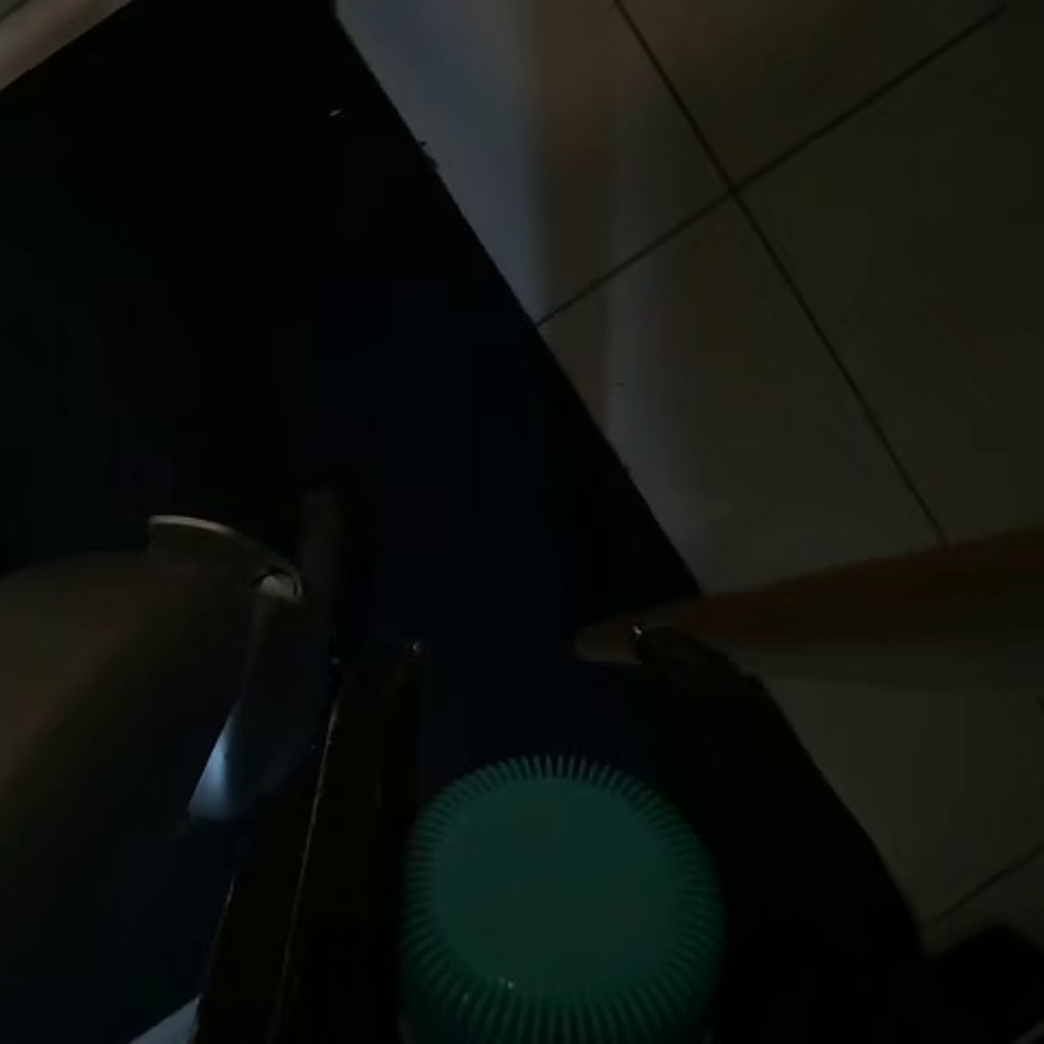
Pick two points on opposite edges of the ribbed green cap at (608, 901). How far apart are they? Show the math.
Physical size ≈ 2.6 cm
Endpoints: (405, 901), (721, 901)
Size in the image = 721 - 405 = 316 px
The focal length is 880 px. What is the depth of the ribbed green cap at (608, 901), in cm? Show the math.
Distance from the camera = focal length × physical size / size in the image = 880 × 2.6 / 316 = 7.2 cm
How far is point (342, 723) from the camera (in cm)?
8.7
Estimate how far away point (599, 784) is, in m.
0.080
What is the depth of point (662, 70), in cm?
63.1
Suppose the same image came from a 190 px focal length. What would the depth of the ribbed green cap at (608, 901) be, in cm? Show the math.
Distance from the camera = focal length × physical size / size in the image = 190 × 2.6 / 316 = 1.6 cm
